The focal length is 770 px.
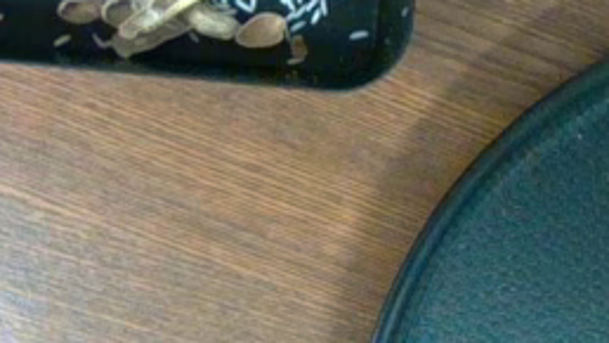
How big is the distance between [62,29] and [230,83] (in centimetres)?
6.2

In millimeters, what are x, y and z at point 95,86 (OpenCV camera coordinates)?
(-77, -31, 311)

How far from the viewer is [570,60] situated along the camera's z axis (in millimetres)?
302

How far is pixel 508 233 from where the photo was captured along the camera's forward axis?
30.5cm

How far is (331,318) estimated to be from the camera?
31.2cm

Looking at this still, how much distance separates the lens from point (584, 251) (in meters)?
0.304

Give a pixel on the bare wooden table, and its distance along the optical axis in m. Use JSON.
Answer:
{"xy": [29, 263], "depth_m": 0.316}

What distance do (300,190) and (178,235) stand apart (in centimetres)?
5.1

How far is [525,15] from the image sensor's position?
302mm

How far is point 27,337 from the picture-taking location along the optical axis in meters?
0.317

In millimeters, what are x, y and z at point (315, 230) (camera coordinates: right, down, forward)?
(5, 24, 310)

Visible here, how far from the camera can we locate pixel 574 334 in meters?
0.306

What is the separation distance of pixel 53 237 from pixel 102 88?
2.39 inches

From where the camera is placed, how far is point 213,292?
0.313 m

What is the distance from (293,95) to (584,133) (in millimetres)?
117
